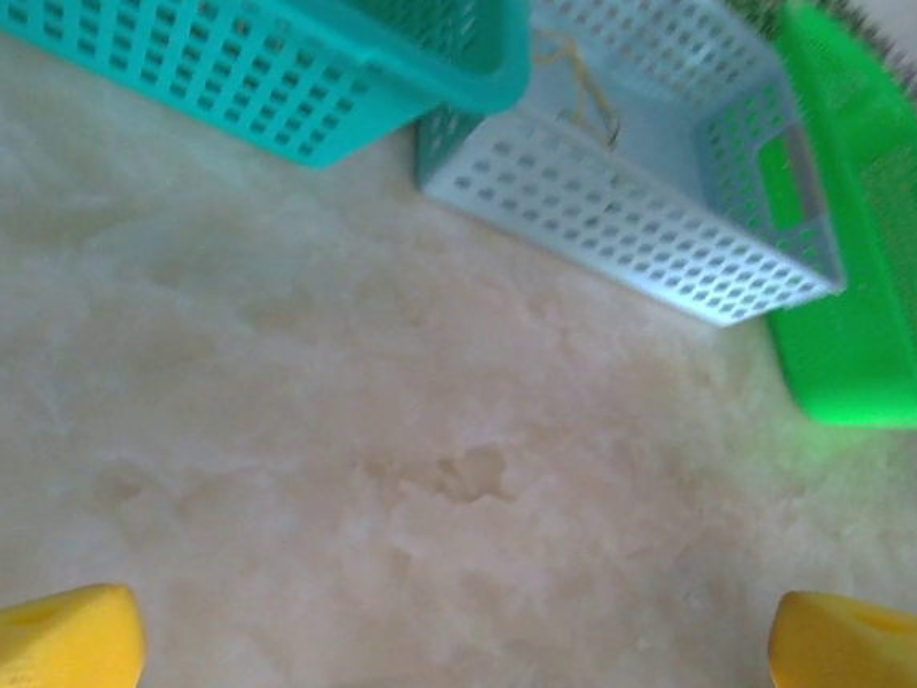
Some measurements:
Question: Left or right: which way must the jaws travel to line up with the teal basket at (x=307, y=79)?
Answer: left

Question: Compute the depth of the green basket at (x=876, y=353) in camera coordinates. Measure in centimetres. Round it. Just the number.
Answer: 42

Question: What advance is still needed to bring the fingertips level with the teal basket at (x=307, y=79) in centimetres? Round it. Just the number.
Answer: 18

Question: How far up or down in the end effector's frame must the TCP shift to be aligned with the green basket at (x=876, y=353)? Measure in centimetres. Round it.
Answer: down: 9

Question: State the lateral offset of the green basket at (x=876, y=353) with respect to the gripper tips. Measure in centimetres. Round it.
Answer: right: 28

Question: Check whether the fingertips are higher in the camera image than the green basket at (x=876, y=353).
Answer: no

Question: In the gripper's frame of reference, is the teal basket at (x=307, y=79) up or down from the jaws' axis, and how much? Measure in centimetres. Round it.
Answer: up: 7

